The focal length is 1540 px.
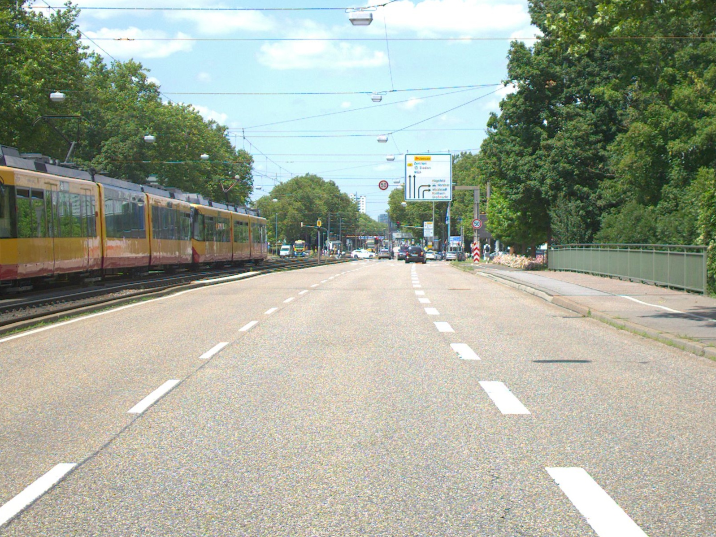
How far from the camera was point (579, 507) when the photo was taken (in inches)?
338

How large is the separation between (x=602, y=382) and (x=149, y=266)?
45.1m

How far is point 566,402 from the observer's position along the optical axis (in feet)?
46.3

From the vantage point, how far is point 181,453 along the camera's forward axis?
34.9ft

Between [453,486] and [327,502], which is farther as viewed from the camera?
[453,486]

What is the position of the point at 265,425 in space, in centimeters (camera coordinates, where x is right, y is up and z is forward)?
(-73, -124, 1224)

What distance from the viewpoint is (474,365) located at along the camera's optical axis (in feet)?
58.8

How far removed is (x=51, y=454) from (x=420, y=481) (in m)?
2.63

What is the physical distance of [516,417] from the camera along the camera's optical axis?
12.9 meters

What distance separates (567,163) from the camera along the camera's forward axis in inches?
2923

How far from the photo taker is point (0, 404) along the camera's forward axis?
44.3ft

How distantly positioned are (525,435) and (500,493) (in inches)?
102

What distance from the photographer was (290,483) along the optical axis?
946 cm

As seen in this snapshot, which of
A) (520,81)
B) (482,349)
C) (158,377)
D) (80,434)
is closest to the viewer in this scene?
(80,434)

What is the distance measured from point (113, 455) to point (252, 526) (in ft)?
8.98

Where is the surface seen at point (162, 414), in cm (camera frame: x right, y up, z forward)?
(-165, -123, 1297)

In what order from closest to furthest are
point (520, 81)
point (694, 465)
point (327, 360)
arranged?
point (694, 465) → point (327, 360) → point (520, 81)

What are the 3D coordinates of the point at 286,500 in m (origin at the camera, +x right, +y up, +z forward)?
(-0.41, -1.32, 8.79)

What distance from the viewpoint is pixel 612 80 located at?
7448 centimetres

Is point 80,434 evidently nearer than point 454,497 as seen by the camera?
No

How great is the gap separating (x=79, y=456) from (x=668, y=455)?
408cm

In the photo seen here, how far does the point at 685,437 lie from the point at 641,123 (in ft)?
183

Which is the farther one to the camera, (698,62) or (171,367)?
(698,62)
